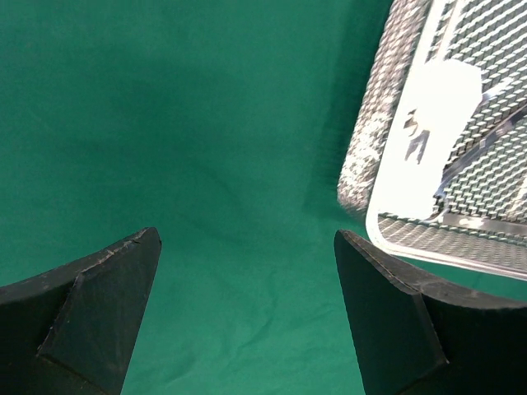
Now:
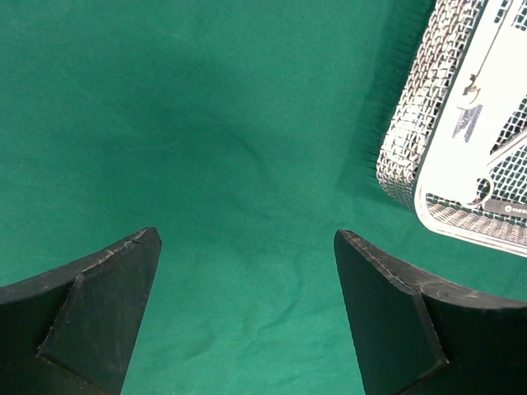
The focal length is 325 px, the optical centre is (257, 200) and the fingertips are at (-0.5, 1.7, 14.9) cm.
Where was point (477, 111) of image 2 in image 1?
[425, 136]
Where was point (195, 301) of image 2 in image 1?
[174, 325]
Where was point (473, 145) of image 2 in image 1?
[425, 165]
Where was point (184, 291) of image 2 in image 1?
[163, 316]
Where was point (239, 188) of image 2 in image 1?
[209, 213]
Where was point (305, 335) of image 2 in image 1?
[282, 351]
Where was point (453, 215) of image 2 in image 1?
[411, 231]
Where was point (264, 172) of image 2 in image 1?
[233, 198]
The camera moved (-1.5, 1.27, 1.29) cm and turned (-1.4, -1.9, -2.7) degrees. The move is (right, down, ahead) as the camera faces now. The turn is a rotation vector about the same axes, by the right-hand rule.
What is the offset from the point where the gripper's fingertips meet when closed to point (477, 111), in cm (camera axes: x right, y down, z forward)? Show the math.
Match in image 1: (425, 136)
Lens distortion: small
With the camera's turn undone = (425, 136) rotated by (1.4, 1.9, 2.7) degrees = (443, 135)
Shift in x = 443 - 477 = -34 px
Pixels from centre = 443 - 257 = 186 px
Depth = (focal length × move right - pixels from centre × move ahead) / shift = (325 × (-1.5) - 186 × 1.29) / (-34) = (-487.5 - 239.94) / (-34) = -727.44 / (-34) = 21.4 cm
Right of the camera ≈ 14.7 cm
Down from the camera ≈ -6.0 cm
Offset = (right, down, depth) - fingertips = (14.7, -6.0, 21.4) - (-0.5, 1.7, 14.9) = (15.2, -7.7, 6.5) cm
Is that point where the fingertips would close? no
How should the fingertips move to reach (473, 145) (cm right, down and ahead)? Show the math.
Match in image 1: (425, 165)
Lens distortion: small
With the camera's turn undone = (425, 165) rotated by (1.4, 1.9, 2.7) degrees = (441, 165)
Shift in x = 441 - 473 = -32 px
Pixels from centre = 441 - 257 = 184 px
Depth = (focal length × move right - pixels from centre × move ahead) / shift = (325 × (-1.5) - 184 × 1.29) / (-32) = (-487.5 - 237.36) / (-32) = -724.86 / (-32) = 22.7 cm
Right of the camera ≈ 15.3 cm
Down from the camera ≈ -3.9 cm
Offset = (right, down, depth) - fingertips = (15.3, -3.9, 22.7) - (-0.5, 1.7, 14.9) = (15.8, -5.6, 7.8) cm
Is that point where the fingertips would close? no
